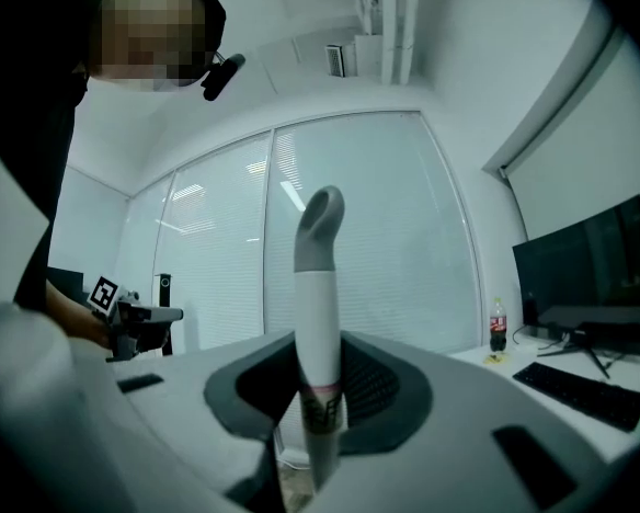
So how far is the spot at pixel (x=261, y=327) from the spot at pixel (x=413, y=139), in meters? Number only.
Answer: 1.480
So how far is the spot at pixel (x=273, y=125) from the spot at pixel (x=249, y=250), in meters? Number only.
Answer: 1.021
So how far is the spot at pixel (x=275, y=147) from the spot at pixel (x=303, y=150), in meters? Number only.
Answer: 0.230
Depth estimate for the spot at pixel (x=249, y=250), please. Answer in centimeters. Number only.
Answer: 93.8
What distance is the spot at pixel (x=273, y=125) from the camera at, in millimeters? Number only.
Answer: 1093
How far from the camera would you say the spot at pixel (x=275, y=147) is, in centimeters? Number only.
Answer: 105.9
